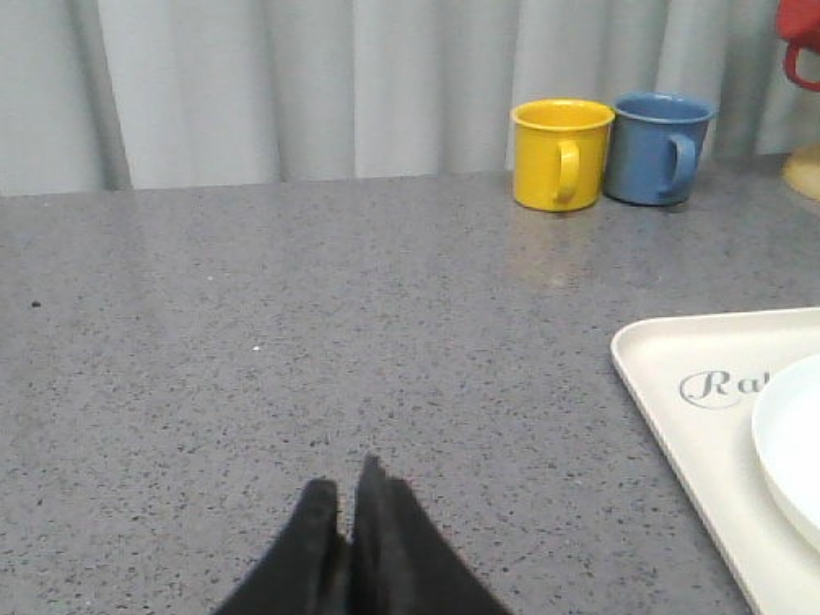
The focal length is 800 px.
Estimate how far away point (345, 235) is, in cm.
60.5
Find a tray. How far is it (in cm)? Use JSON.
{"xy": [693, 373], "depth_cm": 42.4}
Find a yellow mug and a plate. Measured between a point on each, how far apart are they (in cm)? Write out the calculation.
Yellow mug: at (560, 130), depth ≈ 58.3 cm
Plate: at (817, 414), depth ≈ 37.8 cm
Gap in the image plane ≈ 20.3 cm
Depth gap = 58.3 − 37.8 = 20.5 cm
Distance = √(gap in the image plane² + depth gap²) = √(20.3² + 20.5²) = 28.9 cm
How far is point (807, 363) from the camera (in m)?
0.389
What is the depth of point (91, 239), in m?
0.615
